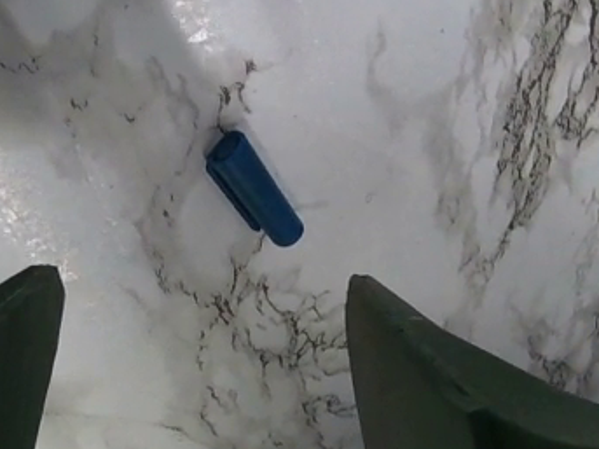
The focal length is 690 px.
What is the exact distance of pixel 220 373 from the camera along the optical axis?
9.75 inches

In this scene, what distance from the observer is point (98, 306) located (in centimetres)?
20.8

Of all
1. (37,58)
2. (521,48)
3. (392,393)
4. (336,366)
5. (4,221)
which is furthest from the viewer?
(336,366)

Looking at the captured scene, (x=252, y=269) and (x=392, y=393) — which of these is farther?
(x=252, y=269)

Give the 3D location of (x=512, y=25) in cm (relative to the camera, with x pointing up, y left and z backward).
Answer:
(6.0, -6.3, -21.0)

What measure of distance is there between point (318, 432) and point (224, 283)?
103 millimetres

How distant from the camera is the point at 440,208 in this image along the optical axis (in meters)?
0.244

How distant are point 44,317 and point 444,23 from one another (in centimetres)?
13.7

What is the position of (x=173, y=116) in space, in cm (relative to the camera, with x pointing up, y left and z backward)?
(2.9, 3.4, -18.1)

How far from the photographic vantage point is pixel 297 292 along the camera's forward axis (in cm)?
23.9

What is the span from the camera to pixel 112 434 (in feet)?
0.799

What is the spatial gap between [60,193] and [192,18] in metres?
0.059

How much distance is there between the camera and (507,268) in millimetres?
279

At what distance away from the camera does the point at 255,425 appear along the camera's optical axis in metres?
0.273

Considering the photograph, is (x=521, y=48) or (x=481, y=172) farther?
(x=481, y=172)

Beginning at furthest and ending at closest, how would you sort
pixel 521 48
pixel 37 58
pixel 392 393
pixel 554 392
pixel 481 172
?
1. pixel 481 172
2. pixel 521 48
3. pixel 37 58
4. pixel 392 393
5. pixel 554 392

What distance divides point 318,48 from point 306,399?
148 millimetres

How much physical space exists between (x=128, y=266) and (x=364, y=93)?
8.7cm

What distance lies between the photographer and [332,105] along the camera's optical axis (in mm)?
200

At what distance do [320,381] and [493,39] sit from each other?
14.3 cm

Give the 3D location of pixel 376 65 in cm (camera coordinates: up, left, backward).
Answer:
(4.6, -2.2, -19.8)

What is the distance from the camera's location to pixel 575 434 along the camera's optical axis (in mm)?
69
